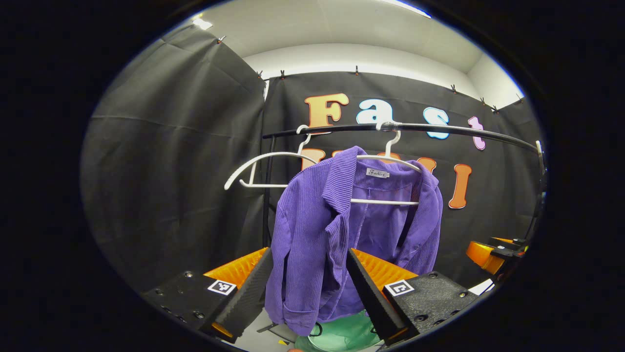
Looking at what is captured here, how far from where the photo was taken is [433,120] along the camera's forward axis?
677 millimetres

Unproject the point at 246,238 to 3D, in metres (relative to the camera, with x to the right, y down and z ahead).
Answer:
(-0.434, 0.451, 0.910)

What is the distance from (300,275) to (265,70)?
59.80 inches

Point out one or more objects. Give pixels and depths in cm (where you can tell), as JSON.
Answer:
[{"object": "empty white hanger", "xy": [263, 168]}, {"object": "green round hamper", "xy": [342, 335]}, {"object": "black metal rail", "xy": [439, 129], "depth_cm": 21.0}, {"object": "purple ribbed jacket", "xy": [337, 234], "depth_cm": 22.5}, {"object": "white plastic hanger", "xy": [388, 157]}]

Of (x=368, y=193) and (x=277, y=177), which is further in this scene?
(x=277, y=177)

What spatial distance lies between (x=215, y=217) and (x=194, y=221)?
0.472 feet

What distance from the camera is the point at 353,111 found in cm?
85.8

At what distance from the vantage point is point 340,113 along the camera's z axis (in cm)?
88.1

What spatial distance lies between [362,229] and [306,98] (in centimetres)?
99.6

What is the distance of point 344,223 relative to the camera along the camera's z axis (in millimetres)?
238

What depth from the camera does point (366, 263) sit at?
4.34 inches

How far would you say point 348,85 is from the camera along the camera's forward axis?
0.86 meters

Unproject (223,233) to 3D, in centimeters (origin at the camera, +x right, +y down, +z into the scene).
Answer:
(-47.5, 33.7, 69.9)

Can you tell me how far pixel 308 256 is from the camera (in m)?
0.24

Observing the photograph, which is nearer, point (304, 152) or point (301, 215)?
point (301, 215)

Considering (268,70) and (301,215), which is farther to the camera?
(268,70)

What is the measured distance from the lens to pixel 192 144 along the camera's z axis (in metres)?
0.49

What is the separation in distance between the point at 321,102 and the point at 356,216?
0.89 m
